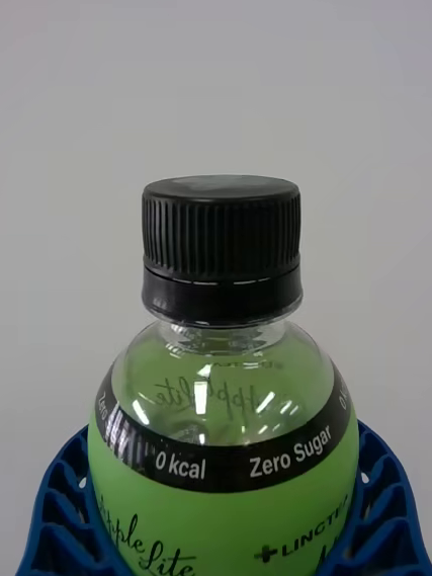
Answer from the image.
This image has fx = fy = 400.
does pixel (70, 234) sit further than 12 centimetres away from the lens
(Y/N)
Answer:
Y
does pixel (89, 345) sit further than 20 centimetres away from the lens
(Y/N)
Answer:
Y
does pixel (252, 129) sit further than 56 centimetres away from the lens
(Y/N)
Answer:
N
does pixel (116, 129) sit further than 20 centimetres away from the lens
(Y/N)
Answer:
Y
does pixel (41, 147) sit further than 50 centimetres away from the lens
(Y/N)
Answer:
N
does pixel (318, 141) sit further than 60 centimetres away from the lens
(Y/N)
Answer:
N
